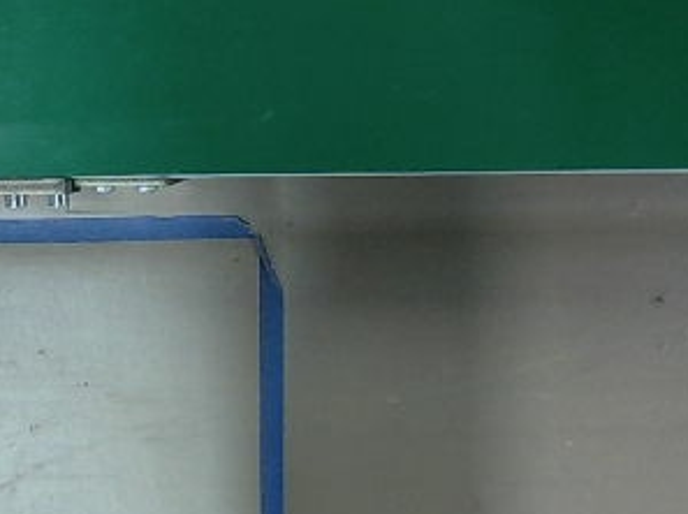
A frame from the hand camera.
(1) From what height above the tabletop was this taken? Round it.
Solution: 44 cm
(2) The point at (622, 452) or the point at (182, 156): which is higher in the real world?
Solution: The point at (182, 156)
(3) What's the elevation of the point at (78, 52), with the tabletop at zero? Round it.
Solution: 7 cm
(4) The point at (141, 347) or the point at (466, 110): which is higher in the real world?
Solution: The point at (466, 110)
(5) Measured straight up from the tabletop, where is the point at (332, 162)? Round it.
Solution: 7 cm
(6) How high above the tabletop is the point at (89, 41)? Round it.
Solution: 7 cm
